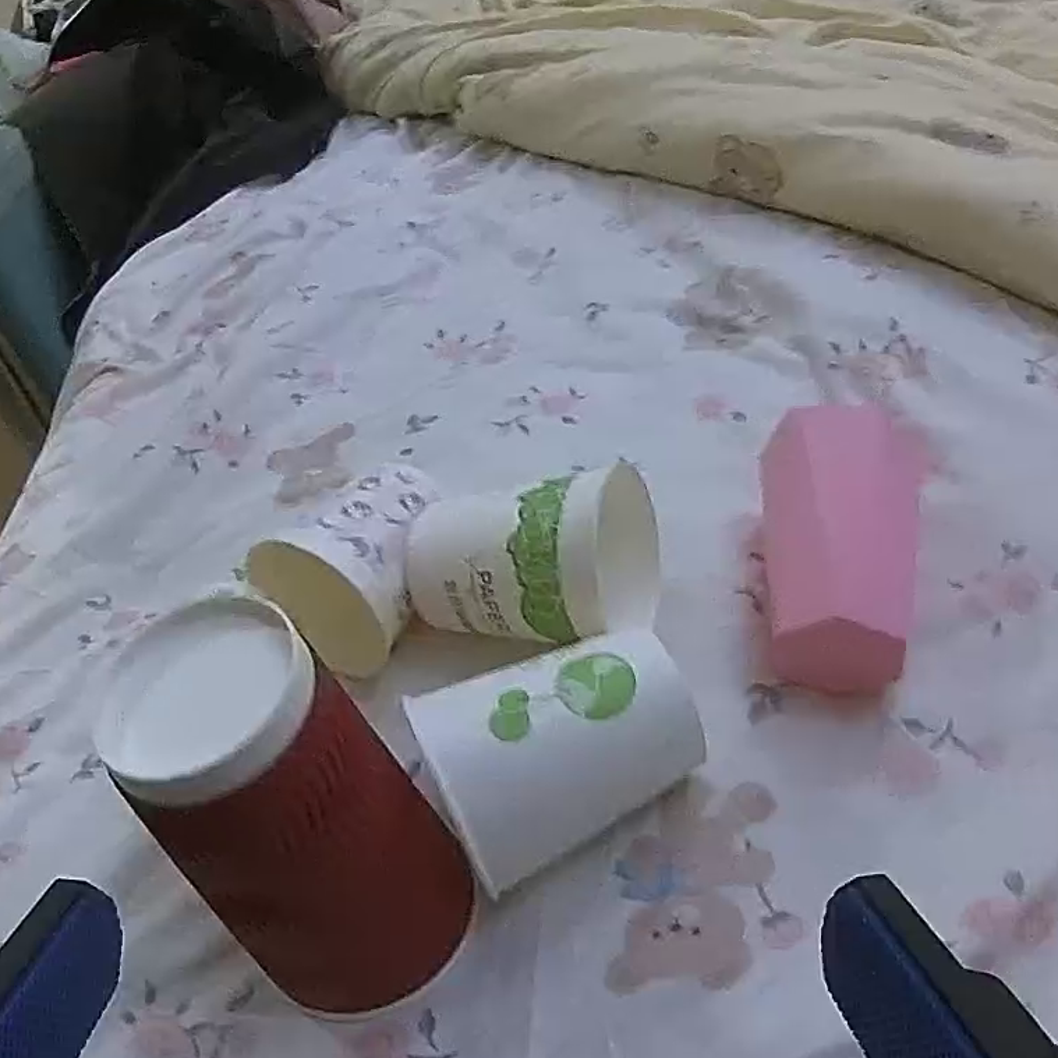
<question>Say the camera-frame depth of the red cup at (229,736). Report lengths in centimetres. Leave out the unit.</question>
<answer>18.6</answer>
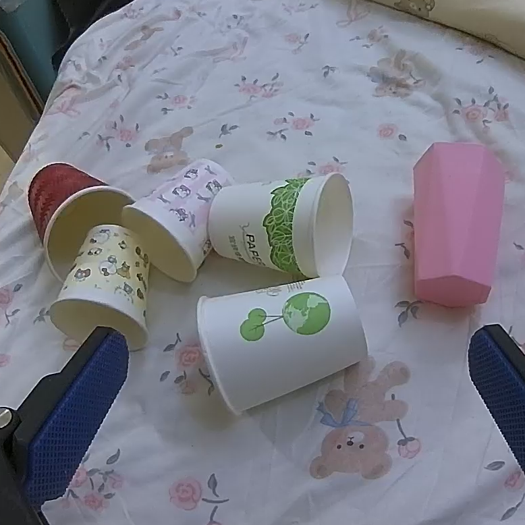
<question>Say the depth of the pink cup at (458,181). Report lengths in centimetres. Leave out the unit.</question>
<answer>24.3</answer>
